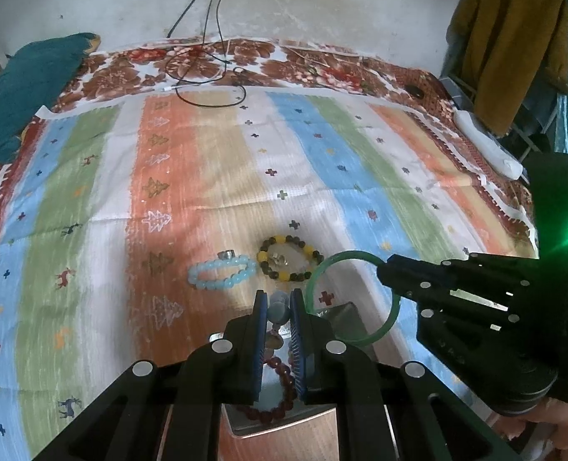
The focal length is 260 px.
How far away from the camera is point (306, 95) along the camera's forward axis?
2.196ft

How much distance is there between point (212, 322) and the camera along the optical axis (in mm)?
257

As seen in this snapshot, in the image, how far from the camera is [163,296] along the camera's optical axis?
0.26 m

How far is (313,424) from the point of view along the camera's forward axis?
8.06 inches

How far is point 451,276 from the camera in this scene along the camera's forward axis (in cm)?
14.5

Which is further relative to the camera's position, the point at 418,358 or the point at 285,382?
the point at 418,358

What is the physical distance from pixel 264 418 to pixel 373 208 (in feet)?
1.17

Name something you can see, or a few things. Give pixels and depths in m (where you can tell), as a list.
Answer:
- brown-and-yellow bead bracelet (288, 257)
- teal pillow (15, 99)
- dark red bead bracelet (273, 391)
- metal tray (340, 316): 0.237 m
- light blue bead bracelet (221, 274)
- mustard garment (511, 44)

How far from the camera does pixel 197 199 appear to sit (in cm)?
35.9

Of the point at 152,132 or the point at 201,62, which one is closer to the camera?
the point at 152,132

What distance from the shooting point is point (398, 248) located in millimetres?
381

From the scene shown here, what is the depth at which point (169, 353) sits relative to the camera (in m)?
0.22

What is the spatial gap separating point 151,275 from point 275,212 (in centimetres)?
19.3

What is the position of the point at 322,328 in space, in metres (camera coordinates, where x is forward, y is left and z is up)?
(0.091, -0.015, -0.037)

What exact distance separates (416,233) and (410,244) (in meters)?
0.04

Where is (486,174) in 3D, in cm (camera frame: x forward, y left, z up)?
(68.9, -72.2, 20.4)

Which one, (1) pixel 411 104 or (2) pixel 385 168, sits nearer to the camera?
(2) pixel 385 168

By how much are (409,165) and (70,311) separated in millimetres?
697
